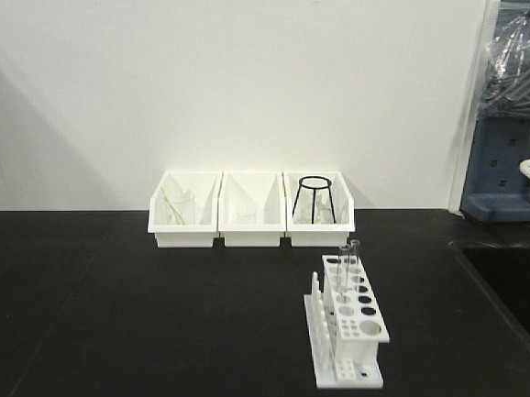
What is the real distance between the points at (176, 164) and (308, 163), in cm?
35.1
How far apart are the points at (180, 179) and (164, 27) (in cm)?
37.3
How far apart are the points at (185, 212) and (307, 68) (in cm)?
47.4
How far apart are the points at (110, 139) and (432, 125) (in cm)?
84.0
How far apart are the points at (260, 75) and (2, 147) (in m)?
0.70
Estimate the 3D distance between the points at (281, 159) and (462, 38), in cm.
52.4
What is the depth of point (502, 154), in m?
1.17
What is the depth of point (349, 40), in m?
1.08
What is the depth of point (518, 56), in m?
1.03
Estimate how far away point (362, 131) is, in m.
1.17
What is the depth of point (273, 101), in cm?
113.3
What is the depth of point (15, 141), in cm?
116.9
